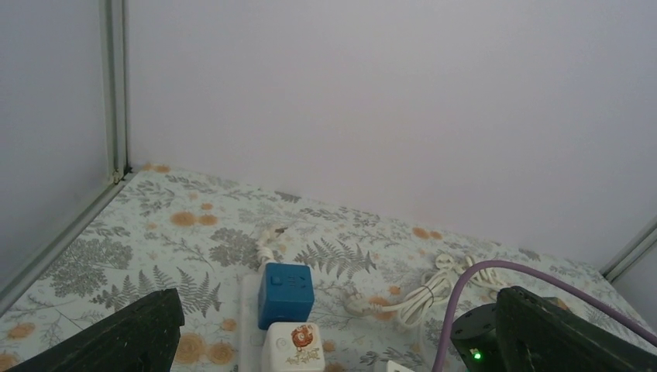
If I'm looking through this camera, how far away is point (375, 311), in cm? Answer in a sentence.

Point (375, 311) has a depth from the camera of 50.2 centimetres.

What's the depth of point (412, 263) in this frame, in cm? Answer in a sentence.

The distance between the lens and point (412, 263) is 65.9 centimetres.

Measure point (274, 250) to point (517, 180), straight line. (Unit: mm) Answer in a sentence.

The distance separating point (274, 250) and point (517, 180) is roughly 538 millimetres.

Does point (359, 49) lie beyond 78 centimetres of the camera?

no

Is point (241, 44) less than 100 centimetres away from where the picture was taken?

yes

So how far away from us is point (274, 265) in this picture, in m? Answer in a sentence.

Point (274, 265) appears at a camera distance of 0.432 metres.

